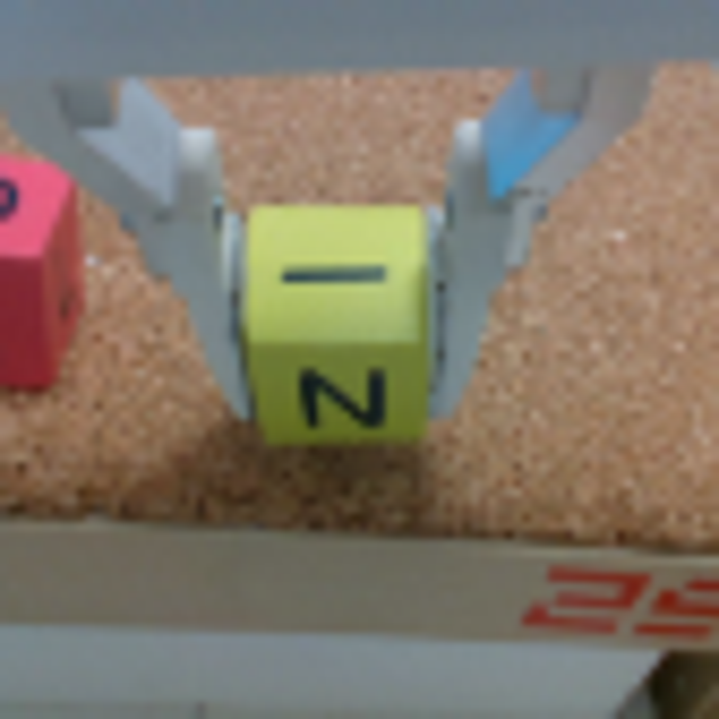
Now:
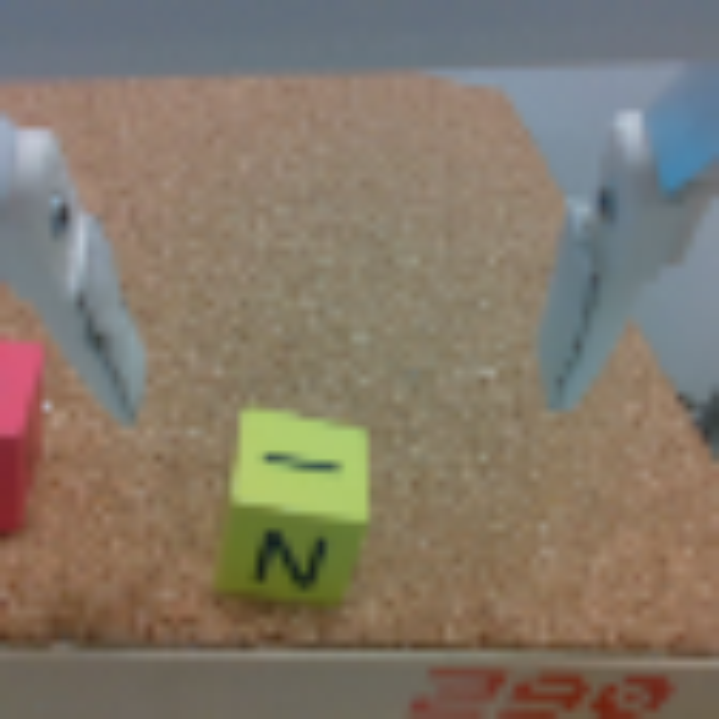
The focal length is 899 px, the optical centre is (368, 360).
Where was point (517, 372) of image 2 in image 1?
[654, 235]
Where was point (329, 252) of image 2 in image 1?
[426, 108]
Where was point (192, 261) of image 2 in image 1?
[267, 114]
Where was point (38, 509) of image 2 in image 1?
[75, 365]
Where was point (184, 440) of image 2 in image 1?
hidden
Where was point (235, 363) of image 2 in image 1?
hidden
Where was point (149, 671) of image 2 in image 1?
[202, 554]
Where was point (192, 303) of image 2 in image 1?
[265, 157]
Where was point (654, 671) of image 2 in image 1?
out of view
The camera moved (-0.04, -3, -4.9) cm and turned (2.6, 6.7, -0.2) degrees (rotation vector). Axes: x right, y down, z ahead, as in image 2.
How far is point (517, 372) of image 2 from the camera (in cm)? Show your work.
Same point in image 1: (654, 235)
Lens distortion: small
Without the rotation = (654, 235) rotated by (-2.6, -6.7, 0.2) degrees = (541, 280)
Parallax in y = 280 - 372 = -92 px
Pixels from centre = 280 - 360 = -80 px
Depth = (focal length * move down - pixels from centre * move ahead) / parallax = (899 * (-3) - (-80) * (-4.9)) / (-92) = (-2697 - 392) / (-92) = -3089 / (-92) = 33.6 cm
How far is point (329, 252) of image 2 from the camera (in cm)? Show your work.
Same point in image 1: (426, 108)
Lens distortion: small
Without the rotation = (426, 108) rotated by (-2.6, -6.7, 0.2) degrees = (321, 152)
Parallax in y = 152 - 252 = -100 px
Pixels from centre = 152 - 360 = -208 px
Depth = (focal length * move down - pixels from centre * move ahead) / parallax = (899 * (-3) - (-208) * (-4.9)) / (-100) = (-2697 - 1019.2) / (-100) = -3716.2 / (-100) = 37.2 cm
